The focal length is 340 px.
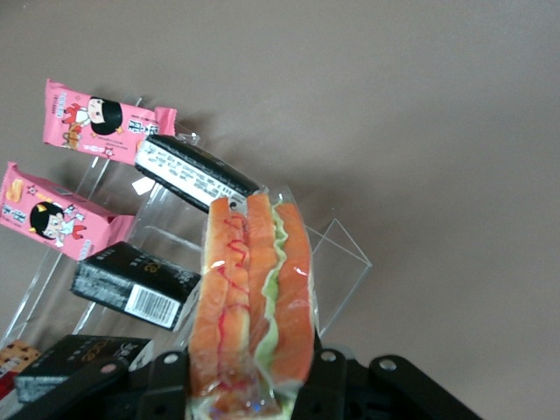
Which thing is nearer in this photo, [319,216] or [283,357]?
[283,357]

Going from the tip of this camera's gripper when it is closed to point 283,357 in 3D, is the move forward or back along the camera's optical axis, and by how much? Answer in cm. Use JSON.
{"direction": "back", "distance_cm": 4.2}

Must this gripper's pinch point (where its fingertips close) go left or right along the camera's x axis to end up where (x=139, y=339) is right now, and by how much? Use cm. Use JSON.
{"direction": "left", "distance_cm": 10.8}

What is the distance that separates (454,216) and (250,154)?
8.69 inches

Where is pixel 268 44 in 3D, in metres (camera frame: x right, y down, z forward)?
(-0.015, -0.164, 0.331)

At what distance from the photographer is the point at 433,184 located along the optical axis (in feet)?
1.13

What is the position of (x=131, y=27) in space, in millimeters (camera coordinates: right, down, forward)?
(-152, -183, 333)

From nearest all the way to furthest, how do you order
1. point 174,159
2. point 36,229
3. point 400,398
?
point 400,398 → point 174,159 → point 36,229

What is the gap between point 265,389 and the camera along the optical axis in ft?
0.36

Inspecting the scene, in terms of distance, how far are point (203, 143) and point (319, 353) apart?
0.28 meters

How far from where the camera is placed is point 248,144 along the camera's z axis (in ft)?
1.13

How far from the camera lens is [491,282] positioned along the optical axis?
0.36 meters

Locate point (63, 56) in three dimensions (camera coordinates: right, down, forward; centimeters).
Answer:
(-22.4, -15.7, 33.9)

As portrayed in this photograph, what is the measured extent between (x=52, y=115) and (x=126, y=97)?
0.260ft

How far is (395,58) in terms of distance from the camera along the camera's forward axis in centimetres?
32.9

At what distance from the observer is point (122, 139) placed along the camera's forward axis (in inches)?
11.13

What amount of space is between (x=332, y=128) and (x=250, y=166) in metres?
0.09

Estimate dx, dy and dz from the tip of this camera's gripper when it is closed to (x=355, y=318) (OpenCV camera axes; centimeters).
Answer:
(8.8, 6.4, 21.3)

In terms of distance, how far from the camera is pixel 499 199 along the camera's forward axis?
34.5 centimetres

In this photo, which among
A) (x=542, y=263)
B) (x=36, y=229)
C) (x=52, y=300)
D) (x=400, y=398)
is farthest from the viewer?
(x=52, y=300)

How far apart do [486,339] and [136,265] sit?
365 mm

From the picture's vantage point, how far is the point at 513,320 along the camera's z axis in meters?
0.36

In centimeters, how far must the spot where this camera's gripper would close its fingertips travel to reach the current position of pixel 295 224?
5.2

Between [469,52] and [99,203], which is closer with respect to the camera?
[469,52]

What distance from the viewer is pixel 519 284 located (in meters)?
0.36

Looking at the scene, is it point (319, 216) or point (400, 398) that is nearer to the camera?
point (400, 398)

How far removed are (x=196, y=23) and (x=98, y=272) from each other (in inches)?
10.01
